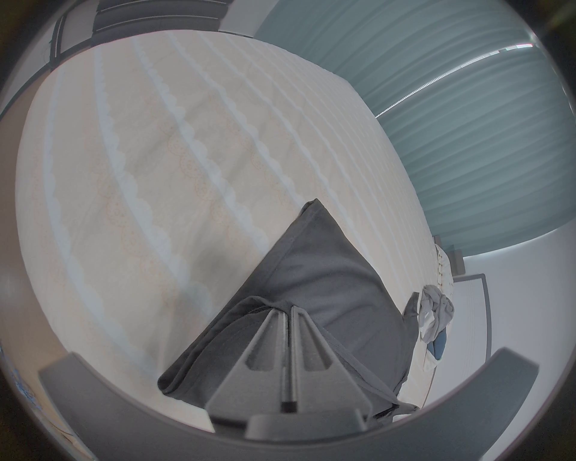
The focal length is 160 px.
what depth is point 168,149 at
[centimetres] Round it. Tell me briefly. In this image, the depth of point 168,149 is roughly 12 centimetres.
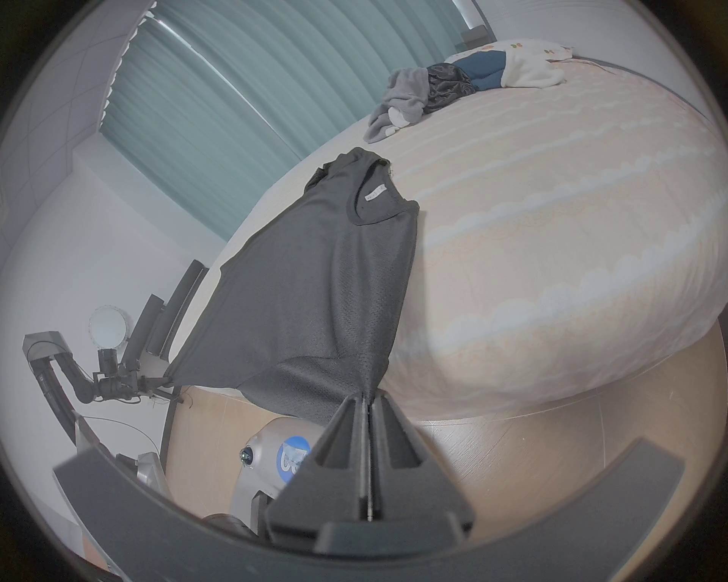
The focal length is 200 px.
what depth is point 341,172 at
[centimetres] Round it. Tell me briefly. In this image, the depth of point 341,172 is roughly 34 centimetres.
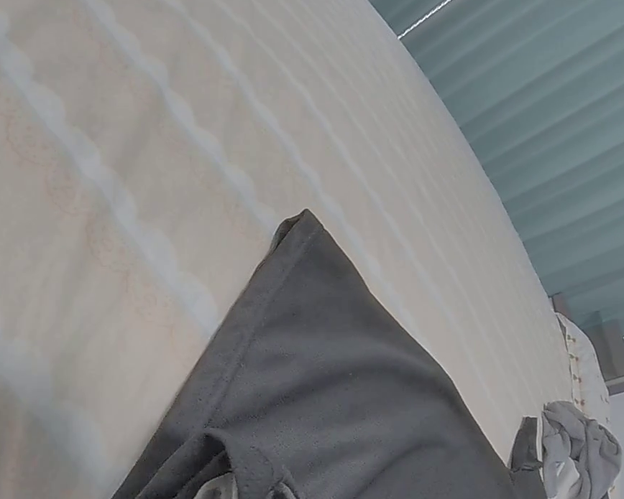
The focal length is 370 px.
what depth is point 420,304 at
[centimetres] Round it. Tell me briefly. In this image, the depth of point 420,304 is roughly 34 centimetres.
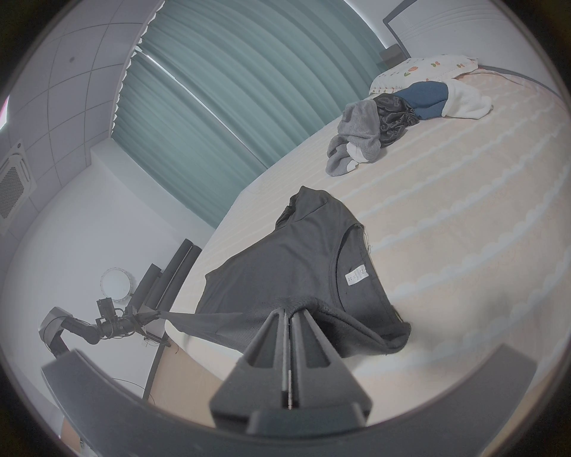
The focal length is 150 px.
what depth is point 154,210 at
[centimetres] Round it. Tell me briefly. In this image, the depth of point 154,210 is roughly 192 centimetres.
